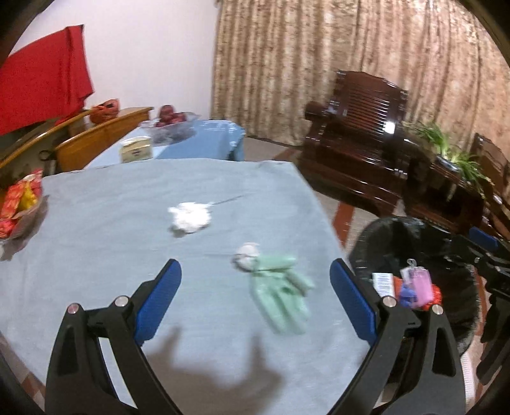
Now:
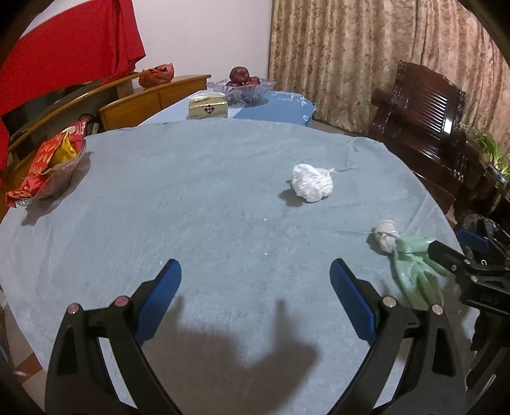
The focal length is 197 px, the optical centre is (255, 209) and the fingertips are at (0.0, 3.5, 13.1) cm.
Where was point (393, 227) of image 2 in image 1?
[253, 248]
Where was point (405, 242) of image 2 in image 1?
[260, 261]
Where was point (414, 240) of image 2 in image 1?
[270, 258]
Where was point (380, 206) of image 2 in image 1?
[258, 228]
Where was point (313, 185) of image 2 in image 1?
[188, 220]
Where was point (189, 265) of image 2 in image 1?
[106, 285]
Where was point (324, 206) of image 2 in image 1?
[200, 234]
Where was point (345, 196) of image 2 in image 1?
[225, 223]
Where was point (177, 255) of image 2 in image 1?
[100, 279]
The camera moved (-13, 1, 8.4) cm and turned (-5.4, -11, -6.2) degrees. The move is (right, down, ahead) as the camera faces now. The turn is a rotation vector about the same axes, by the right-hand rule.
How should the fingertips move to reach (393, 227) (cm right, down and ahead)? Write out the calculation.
Match in image 1: (253, 248)
Lens distortion: too large to triangulate
Depth ≈ 20.5 cm
Right of the camera ≈ 17.5 cm
Down from the camera ≈ 2.3 cm
From the fingertips = (right, down, depth) - fingertips = (17.5, 2.3, 20.5) - (0.0, 3.5, 13.1) = (17.5, -1.2, 7.4) cm
Between the fingers? no
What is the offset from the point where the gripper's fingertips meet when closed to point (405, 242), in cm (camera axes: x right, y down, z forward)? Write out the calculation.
Match in image 1: (260, 261)
Lens distortion: too large to triangulate
Depth ≈ 18.4 cm
Right of the camera ≈ 18.1 cm
Down from the camera ≈ 3.9 cm
From the fingertips = (right, down, depth) - fingertips = (18.1, 3.9, 18.4) - (0.0, 3.5, 13.1) = (18.1, 0.4, 5.3) cm
Between the fingers? no
